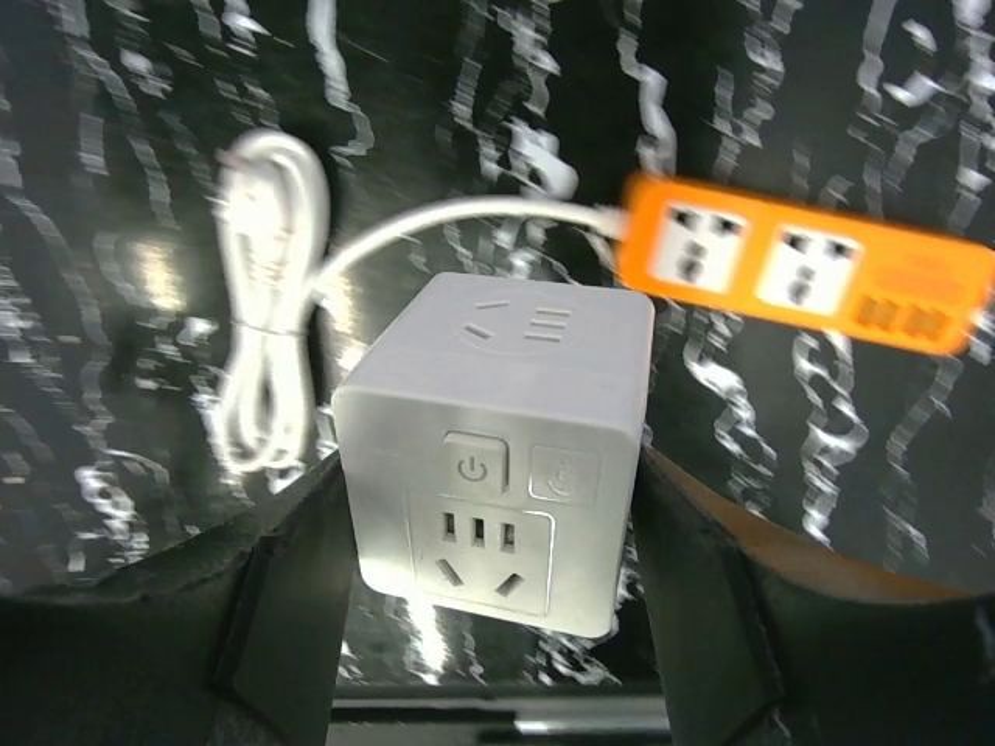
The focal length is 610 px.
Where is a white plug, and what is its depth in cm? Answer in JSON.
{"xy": [488, 418], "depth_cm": 10.7}
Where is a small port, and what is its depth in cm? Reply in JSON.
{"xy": [506, 527], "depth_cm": 12.1}
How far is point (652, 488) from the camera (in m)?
0.12
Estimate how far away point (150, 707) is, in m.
0.06
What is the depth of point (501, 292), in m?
0.14
